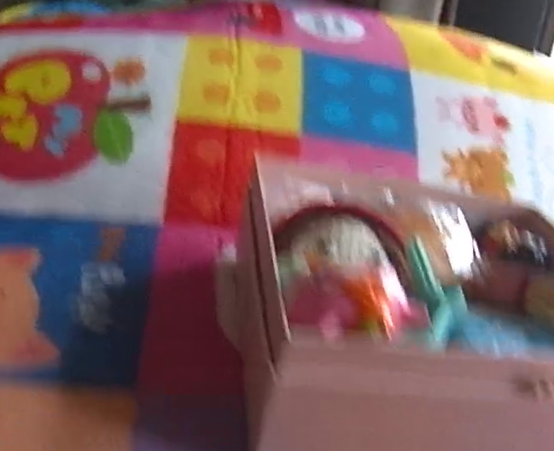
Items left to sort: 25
Range to the spot at (383,99)? Give it in cm. Reply in plain English.
=> From the viewpoint of this photo, the spot at (383,99) is 54 centimeters away.
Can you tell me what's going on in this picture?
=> A blurry view shows an open container holding colourful, toy-like items, set on a vivid printed covering.
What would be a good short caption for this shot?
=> Open box of colourful odds and ends
Next: the spot at (505,7) or the spot at (361,191), which is closer to the camera? Reply in plain English.
=> Of the spot at (505,7) and the spot at (361,191), the one in front from the camera's view is the spot at (361,191).
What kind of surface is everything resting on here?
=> It's a brightly coloured patchwork-style mat printed with cartoon pictures.
How far off is the spot at (415,172) from whoever took this picture? Give it in cm. Reply in plain English.
=> The spot at (415,172) has a depth from the camera of 52 centimeters.
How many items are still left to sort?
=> 25 items
From where this photo was taken, how far away is the pink box at (460,403)? Give it in cm. Reply in plain English.
=> From the look of it, the pink box at (460,403) is 23 centimeters from the camera.
